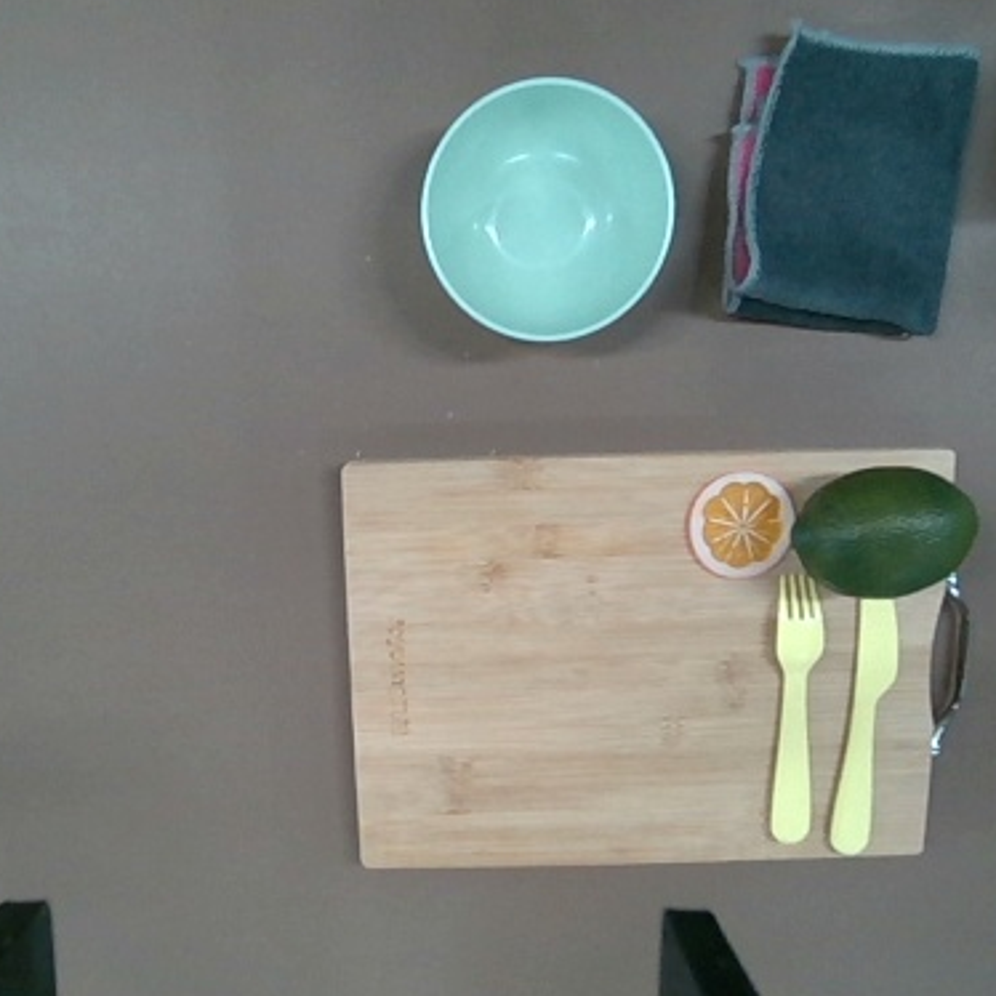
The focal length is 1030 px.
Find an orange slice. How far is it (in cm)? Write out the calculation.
Position in the image: (739, 515)
Edges: (740, 472), (740, 576)
Size in pixels = 576 - 472 = 104 px
Real size ≈ 5.6 cm
Depth = focal length · real size / size in pixels = 1030 · 5.6 / 104 = 55.5 cm
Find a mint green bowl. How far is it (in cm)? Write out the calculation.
Position in the image: (549, 206)
Edges: (547, 78), (547, 339)
Size in pixels = 339 - 78 = 261 px
Real size ≈ 12.2 cm
Depth = focal length · real size / size in pixels = 1030 · 12.2 / 261 = 48.1 cm
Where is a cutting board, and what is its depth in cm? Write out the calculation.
Position in the image: (568, 688)
Edges: (646, 457), (656, 862)
Size in pixels = √((656 - 646)² + (862 - 457)²) = 405 px
Real size ≈ 23.6 cm
Depth = focal length · real size / size in pixels = 1030 · 23.6 / 405 = 60.0 cm
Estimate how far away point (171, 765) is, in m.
0.605
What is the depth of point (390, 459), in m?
0.565
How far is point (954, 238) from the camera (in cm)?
53.7
